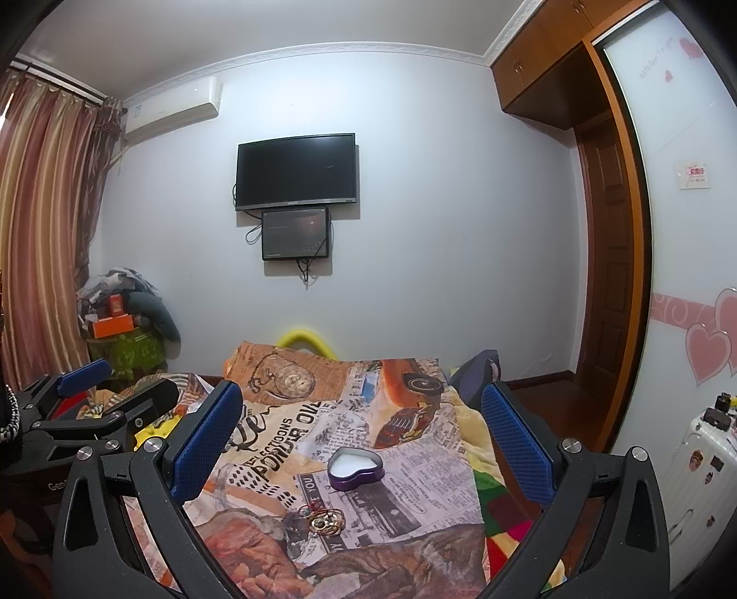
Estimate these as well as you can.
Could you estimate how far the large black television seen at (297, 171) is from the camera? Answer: 1.5 m
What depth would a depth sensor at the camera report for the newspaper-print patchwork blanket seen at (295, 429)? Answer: 0.6 m
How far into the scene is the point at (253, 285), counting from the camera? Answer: 1.7 m
